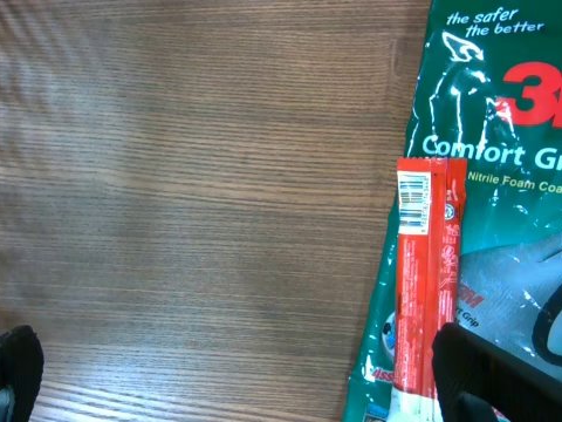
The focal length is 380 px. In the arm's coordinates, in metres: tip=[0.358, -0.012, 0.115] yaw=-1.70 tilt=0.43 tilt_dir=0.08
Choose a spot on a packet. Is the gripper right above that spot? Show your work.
Packet: pixel (513, 101)
Where the gripper would land: (258, 263)
Error right in the picture ≈ 0.123 m
Error up in the picture ≈ 0.086 m
Picture right, in the arm's axes = (cos(yaw), sin(yaw)) = (cos(-1.70), sin(-1.70)) = (-0.129, -0.992)
Picture up, in the arm's axes = (-sin(yaw), cos(yaw)) = (0.992, -0.129)
Move = error right × picture right + error up × picture up = 0.123 × (-0.129, -0.992) + 0.086 × (0.992, -0.129) = (0.069, -0.133) m
New position = tip + move = (0.358, -0.012) + (0.069, -0.133) = (0.427, -0.145) m
Distance to move = √(0.069² + (-0.133)²) = 0.150 m
Lined up (within 0.02 m)? 0.150 ≥ 0.02, so no
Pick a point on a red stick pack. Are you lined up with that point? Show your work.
Red stick pack: pixel (430, 176)
Where the gripper would land: (258, 263)
Error right in the picture ≈ 0.087 m
Error up in the picture ≈ 0.050 m
Picture right, in the arm's axes = (cos(yaw), sin(yaw)) = (cos(-1.70), sin(-1.70)) = (-0.129, -0.992)
Picture up, in the arm's axes = (-sin(yaw), cos(yaw)) = (0.992, -0.129)
Move = error right × picture right + error up × picture up = 0.087 × (-0.129, -0.992) + 0.050 × (0.992, -0.129) = (0.038, -0.093) m
New position = tip + move = (0.358, -0.012) + (0.038, -0.093) = (0.396, -0.105) m
Distance to move = √(0.038² + (-0.093)²) = 0.100 m
Lined up (within 0.02 m)? 0.100 ≥ 0.02, so no
